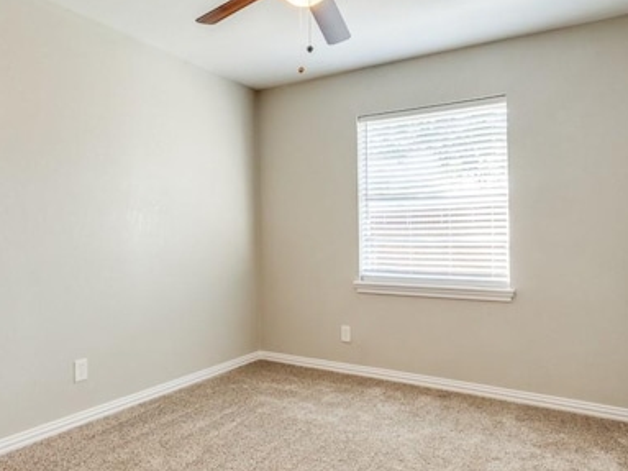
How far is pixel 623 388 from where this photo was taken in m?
3.14

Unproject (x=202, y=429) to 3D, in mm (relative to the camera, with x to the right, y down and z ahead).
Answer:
(-628, 1085, 2962)

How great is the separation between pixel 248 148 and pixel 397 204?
136 cm

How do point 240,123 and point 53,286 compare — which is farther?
point 240,123

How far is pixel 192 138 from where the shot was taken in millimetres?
3852

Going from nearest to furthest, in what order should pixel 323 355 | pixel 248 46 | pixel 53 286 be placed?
pixel 53 286 → pixel 248 46 → pixel 323 355

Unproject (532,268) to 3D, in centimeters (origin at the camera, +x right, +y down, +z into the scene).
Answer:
(138, 21, 341)

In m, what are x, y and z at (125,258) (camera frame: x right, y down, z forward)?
(-1.20, 0.14, 3.32)

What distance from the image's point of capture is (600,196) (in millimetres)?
3191

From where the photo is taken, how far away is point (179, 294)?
3728 mm

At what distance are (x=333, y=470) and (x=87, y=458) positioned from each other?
47.7 inches

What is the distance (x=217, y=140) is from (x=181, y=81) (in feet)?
1.77

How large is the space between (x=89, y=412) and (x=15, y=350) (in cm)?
63

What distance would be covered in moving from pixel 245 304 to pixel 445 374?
167 centimetres

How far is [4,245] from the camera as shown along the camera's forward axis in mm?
2652

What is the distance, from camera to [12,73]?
8.79ft

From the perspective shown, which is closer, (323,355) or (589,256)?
(589,256)

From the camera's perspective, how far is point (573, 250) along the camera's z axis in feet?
10.8

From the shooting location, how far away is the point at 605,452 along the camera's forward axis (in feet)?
8.83

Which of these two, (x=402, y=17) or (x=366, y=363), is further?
(x=366, y=363)

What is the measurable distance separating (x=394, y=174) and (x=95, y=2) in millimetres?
2249

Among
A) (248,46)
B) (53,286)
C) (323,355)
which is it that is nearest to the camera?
(53,286)

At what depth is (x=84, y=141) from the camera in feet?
10.0
